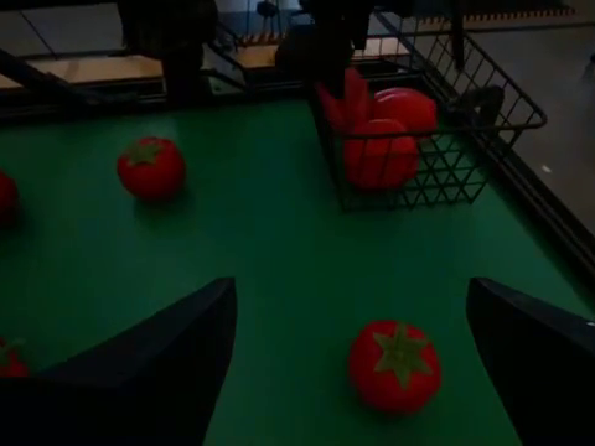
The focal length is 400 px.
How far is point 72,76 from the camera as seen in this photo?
638 millimetres

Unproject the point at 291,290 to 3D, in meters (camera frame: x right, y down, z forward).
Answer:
(-0.005, 0.065, 0.388)

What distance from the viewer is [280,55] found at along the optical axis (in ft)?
1.167

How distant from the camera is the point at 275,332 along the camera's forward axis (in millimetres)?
358

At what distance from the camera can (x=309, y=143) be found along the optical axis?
54.5 centimetres

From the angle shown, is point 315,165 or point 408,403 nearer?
point 408,403

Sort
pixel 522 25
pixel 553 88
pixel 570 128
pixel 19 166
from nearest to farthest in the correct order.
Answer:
pixel 19 166 → pixel 570 128 → pixel 553 88 → pixel 522 25

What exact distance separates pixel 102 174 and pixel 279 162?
0.213 meters

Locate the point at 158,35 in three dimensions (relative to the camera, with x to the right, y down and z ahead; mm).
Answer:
(-172, -232, 505)

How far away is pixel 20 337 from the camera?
351 mm

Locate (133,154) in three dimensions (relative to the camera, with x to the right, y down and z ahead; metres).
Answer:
(-0.168, -0.071, 0.423)

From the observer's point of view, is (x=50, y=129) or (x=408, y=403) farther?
(x=50, y=129)

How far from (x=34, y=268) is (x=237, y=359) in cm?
22.4

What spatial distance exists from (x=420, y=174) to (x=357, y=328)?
0.778ft

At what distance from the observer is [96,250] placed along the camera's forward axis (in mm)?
416

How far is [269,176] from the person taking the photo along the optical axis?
0.498 metres

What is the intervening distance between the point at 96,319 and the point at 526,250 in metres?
0.435

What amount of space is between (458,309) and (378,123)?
8.42 inches

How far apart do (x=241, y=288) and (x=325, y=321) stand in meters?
0.087

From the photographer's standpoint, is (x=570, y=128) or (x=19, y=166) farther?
(x=570, y=128)

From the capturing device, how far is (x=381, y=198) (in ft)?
1.560

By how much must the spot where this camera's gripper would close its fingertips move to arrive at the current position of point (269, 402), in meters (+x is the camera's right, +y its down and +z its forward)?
(-0.038, 0.122, 0.210)

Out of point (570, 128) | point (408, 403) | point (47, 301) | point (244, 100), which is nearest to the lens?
point (408, 403)

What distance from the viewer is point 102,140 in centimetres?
54.0

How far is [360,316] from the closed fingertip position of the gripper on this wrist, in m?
0.274

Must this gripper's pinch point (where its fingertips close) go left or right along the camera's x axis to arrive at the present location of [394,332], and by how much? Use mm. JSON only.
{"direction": "right", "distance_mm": 55}

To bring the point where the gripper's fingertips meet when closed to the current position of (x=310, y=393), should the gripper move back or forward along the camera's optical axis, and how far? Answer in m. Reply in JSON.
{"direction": "forward", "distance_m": 0.215}
